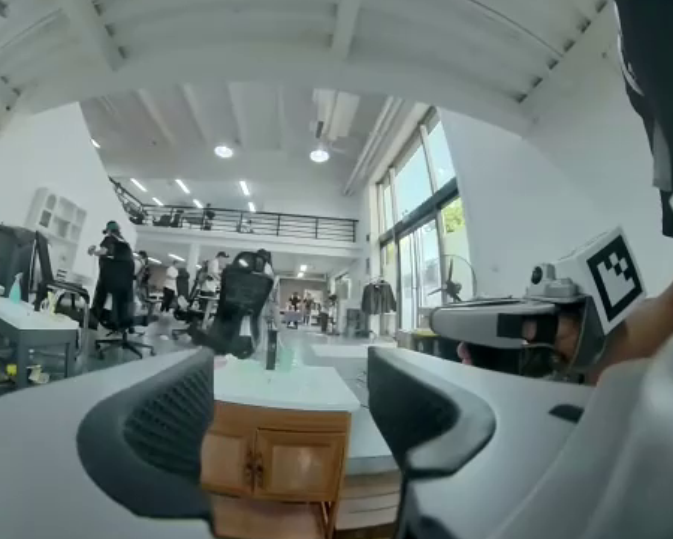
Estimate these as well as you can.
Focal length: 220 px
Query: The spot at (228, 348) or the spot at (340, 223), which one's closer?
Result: spot at (228, 348)
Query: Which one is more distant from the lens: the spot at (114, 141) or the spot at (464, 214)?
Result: spot at (114, 141)
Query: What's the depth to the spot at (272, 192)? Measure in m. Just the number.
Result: 7.32
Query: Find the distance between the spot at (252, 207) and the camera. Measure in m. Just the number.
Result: 7.42
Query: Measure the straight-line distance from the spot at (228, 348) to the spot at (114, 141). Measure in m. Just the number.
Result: 8.50
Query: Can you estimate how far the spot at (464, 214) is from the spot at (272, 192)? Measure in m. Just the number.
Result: 6.18
